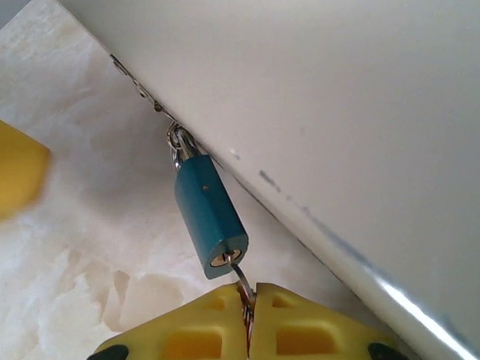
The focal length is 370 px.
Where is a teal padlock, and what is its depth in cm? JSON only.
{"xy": [216, 227], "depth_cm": 8.5}
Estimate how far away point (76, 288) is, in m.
0.163
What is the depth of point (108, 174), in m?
0.201
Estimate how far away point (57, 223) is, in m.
0.197
